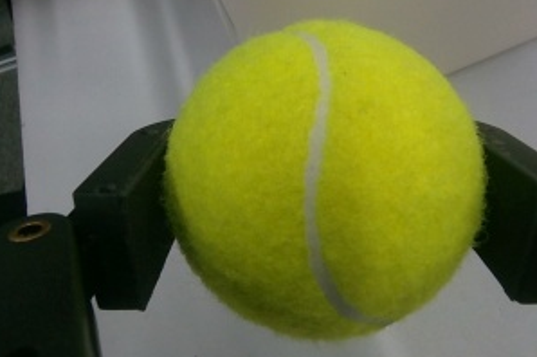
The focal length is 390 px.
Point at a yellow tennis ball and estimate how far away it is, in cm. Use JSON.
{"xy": [325, 175], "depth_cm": 6.5}
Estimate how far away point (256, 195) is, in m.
0.067
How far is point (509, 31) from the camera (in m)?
0.196
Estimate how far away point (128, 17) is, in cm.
26.1
